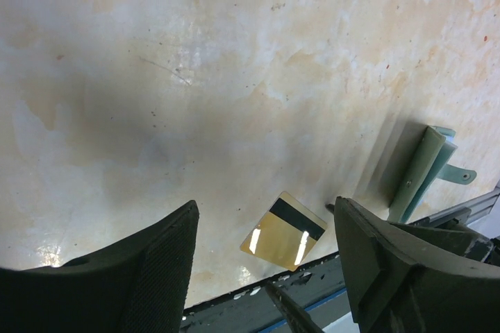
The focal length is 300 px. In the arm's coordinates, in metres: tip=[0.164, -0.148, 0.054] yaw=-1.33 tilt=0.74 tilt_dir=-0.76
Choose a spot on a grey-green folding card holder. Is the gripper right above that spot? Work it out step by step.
Grey-green folding card holder: at (428, 168)
Going straight down, the gripper lands at: (226, 171)
Offset right in the picture: about 0.220 m
Offset up in the picture: about -0.060 m
Picture right, in the arm's axes = (cos(yaw), sin(yaw)) = (cos(-1.33), sin(-1.33)) = (0.238, -0.971)
Picture up, in the arm's axes = (-sin(yaw), cos(yaw)) = (0.971, 0.238)
Move = offset right * picture right + offset up * picture up = 0.220 * (0.238, -0.971) + (-0.060) * (0.971, 0.238) = (-0.006, -0.228) m
Target = tip + move = (0.164, -0.148) + (-0.006, -0.228) = (0.158, -0.376) m
Distance to move = sqrt((-0.006)^2 + (-0.228)^2) = 0.228 m
Lined up (within 0.02 m)? 0.228 >= 0.02, so no
